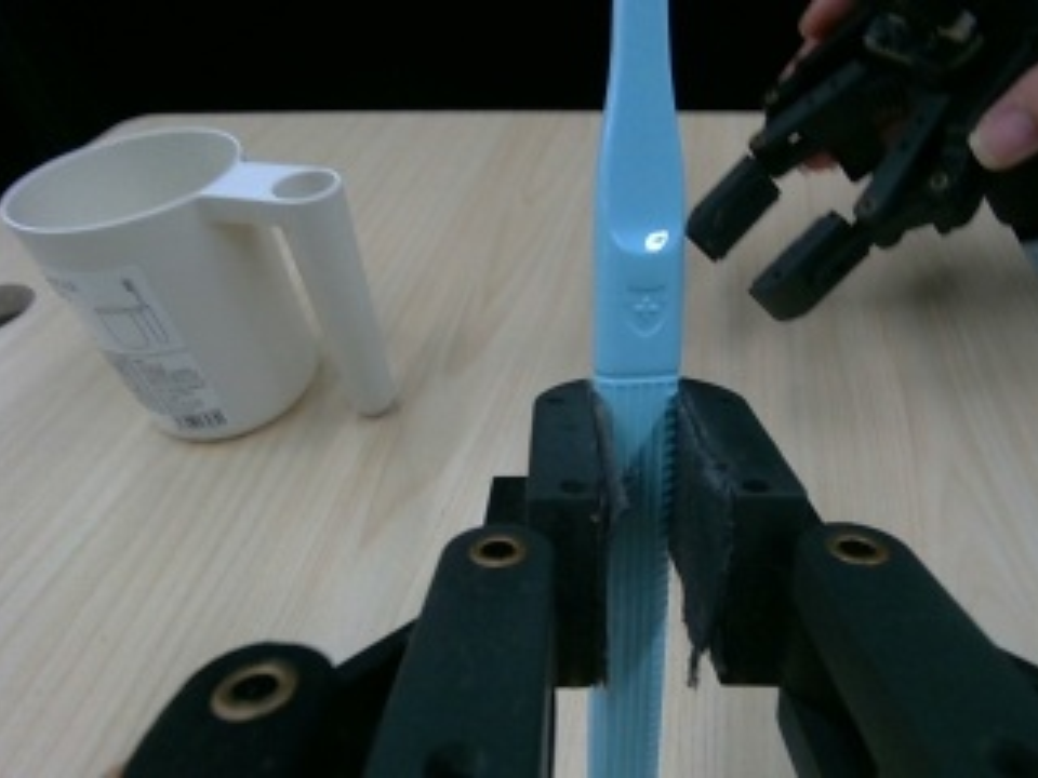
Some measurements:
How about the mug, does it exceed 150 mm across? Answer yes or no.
no

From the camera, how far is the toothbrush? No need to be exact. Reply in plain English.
The toothbrush sits 79 mm from the camera.

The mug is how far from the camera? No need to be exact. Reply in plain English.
The camera is separated from the mug by 219 mm.

